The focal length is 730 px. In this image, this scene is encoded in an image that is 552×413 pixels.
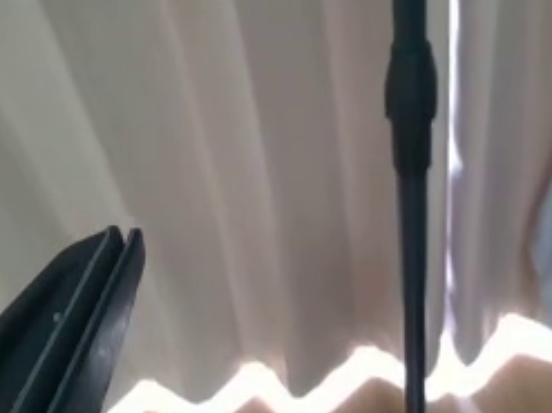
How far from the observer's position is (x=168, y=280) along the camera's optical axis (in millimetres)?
1023

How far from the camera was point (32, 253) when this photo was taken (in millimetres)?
977

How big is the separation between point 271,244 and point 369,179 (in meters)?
0.168

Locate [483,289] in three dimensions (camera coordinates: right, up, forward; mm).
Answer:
(303, -119, 1039)

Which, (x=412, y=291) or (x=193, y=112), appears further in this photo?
(x=193, y=112)

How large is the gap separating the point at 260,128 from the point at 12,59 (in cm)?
26.2

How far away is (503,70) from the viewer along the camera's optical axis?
0.785 metres

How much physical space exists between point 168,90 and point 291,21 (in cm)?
15.3

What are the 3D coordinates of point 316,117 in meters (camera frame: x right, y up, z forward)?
(0.048, 0.103, 0.867)

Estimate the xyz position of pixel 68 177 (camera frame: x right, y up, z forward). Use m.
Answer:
(-0.239, 0.032, 0.888)

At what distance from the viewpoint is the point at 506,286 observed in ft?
3.414

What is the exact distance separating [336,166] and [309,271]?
186 millimetres

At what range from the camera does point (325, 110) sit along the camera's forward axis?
866 millimetres

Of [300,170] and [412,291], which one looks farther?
[300,170]

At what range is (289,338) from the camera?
44.90 inches

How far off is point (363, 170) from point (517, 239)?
0.796ft

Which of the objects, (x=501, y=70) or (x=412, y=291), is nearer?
(x=412, y=291)

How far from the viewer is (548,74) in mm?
794

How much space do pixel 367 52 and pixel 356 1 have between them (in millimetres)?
58

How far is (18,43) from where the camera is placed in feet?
2.480

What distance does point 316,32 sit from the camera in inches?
31.24
